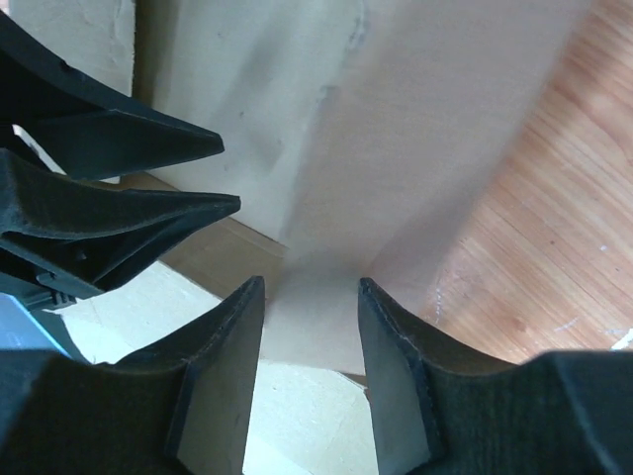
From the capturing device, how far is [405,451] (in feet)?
0.255

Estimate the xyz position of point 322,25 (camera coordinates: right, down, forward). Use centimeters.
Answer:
(0.5, -10.8, 19.7)

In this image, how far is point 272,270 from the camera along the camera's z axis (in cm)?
24.0

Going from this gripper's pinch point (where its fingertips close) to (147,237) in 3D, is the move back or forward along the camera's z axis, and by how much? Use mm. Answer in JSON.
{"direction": "forward", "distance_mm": 20}

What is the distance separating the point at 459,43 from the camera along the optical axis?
174mm

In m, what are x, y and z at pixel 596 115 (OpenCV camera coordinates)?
(0.121, -0.051, 0.162)

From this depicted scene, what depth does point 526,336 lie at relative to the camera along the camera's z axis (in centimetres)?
20.7

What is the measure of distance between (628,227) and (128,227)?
21.0 centimetres

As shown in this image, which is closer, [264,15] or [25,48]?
[25,48]

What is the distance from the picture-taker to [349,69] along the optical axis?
0.199m

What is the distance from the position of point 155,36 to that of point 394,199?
7.19 inches

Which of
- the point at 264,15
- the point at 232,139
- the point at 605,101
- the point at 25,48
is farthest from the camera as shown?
the point at 232,139

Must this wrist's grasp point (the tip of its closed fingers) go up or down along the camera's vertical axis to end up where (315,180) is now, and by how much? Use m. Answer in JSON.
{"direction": "up", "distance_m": 0.052}

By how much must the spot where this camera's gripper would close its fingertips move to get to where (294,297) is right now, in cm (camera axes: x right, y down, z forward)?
(-0.6, 2.0, 9.4)

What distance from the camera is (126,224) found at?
0.137 m

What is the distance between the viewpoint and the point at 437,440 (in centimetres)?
6.2

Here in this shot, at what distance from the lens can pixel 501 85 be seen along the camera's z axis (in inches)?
6.80

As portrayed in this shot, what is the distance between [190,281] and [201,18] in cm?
15.5

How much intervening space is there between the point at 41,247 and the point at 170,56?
0.561 feet

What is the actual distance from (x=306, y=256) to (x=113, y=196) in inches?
5.29

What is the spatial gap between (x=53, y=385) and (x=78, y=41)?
24.1cm

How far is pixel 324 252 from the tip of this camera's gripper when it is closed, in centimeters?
9.6

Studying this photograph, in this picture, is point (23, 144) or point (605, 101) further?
point (605, 101)

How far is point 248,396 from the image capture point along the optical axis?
11.9cm

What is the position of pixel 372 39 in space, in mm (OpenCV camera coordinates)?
(29, -97, 189)

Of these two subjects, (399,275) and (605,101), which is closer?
(605,101)

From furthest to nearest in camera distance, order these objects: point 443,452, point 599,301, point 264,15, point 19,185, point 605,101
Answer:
point 264,15 → point 599,301 → point 605,101 → point 19,185 → point 443,452
